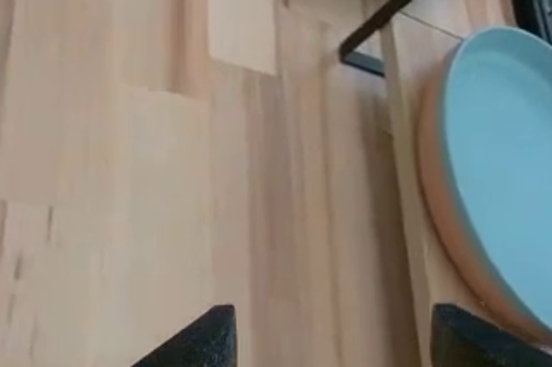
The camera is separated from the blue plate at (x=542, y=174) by 0.322 meters.
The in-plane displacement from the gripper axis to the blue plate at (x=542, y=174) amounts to 0.135 meters right and 0.029 meters down.
